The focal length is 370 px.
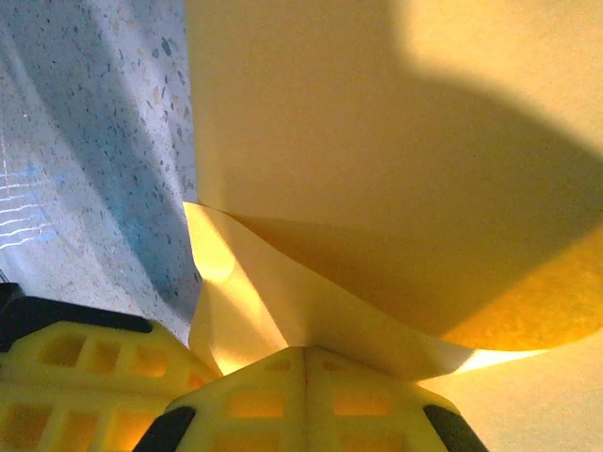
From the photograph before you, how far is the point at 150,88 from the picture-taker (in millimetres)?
107

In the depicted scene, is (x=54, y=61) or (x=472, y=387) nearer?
(x=472, y=387)

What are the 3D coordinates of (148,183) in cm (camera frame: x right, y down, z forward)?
(-5.3, -1.6, 12.5)

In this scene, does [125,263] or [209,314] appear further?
[125,263]

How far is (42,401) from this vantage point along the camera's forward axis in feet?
0.29

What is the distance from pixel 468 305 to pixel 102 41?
0.13 meters

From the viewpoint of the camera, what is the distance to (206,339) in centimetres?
12.5

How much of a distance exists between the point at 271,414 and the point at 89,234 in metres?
0.16

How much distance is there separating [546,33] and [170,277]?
0.13 m

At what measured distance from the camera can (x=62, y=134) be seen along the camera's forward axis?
0.556 feet

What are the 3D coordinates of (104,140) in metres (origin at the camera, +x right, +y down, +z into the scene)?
(-0.076, -0.034, 0.140)

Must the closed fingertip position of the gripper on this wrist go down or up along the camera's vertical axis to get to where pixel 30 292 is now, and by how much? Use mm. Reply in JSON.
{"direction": "down", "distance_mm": 29}

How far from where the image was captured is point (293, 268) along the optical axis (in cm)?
8.5

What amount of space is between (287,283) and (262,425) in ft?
0.12

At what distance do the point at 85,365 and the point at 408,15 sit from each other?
0.11 metres

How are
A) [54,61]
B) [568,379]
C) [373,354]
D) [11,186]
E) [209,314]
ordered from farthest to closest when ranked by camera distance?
[11,186], [54,61], [209,314], [373,354], [568,379]

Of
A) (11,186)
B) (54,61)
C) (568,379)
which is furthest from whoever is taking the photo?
(11,186)

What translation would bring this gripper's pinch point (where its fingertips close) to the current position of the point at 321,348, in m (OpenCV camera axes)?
(0.003, -0.006, -0.006)

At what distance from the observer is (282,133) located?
77 millimetres

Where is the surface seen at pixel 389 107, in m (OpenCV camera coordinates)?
(0.014, -0.020, 0.060)

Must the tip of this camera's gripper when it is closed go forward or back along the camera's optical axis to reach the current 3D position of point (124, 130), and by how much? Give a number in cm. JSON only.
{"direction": "forward", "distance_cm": 3.3}

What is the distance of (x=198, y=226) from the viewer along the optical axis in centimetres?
10.7

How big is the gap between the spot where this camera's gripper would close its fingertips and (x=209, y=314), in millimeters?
41

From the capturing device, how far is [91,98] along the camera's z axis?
0.14 metres

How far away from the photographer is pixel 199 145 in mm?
99

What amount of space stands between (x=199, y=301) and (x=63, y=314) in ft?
0.13

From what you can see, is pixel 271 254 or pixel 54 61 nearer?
pixel 271 254
